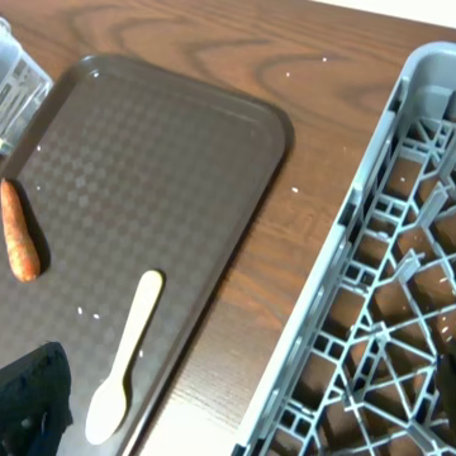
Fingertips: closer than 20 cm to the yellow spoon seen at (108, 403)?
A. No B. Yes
A
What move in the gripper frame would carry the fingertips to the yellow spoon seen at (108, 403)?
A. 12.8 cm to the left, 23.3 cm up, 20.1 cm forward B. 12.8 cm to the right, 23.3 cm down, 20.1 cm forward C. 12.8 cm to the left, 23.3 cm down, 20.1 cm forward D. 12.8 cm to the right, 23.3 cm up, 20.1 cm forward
C
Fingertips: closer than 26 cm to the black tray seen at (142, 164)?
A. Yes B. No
B
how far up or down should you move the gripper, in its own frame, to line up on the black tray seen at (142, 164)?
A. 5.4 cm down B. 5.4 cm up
A
